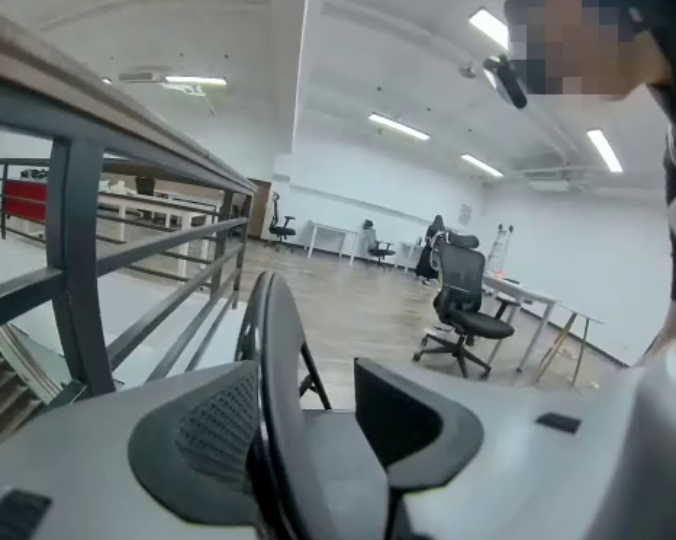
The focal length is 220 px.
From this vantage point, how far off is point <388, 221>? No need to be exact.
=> approximately 5.6 m
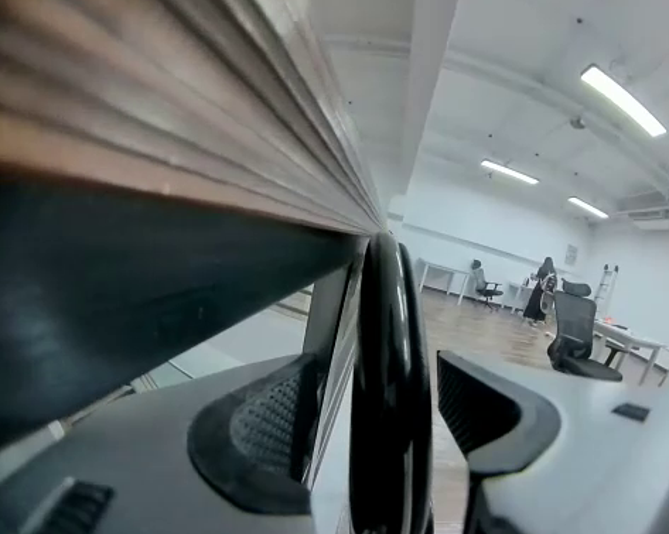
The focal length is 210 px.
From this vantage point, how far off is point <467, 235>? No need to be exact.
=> approximately 4.5 m
